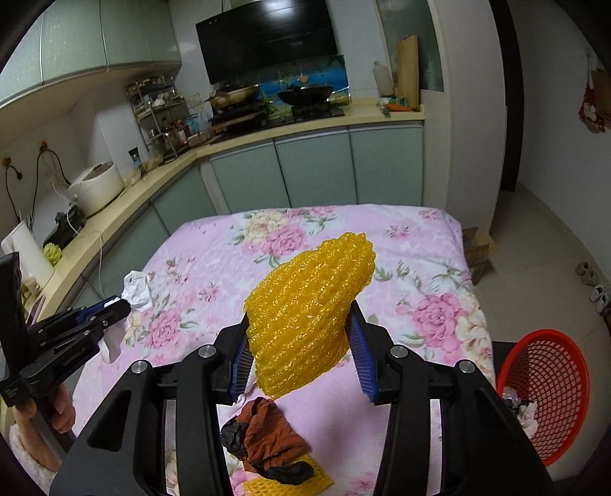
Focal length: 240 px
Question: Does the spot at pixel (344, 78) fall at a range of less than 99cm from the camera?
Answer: nope

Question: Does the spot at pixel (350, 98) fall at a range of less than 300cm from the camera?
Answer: yep

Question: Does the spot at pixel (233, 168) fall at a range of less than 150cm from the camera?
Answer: yep

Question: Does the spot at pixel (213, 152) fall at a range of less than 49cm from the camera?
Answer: nope

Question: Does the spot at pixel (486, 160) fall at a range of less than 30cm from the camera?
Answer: nope

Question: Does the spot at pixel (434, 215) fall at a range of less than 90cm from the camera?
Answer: yep

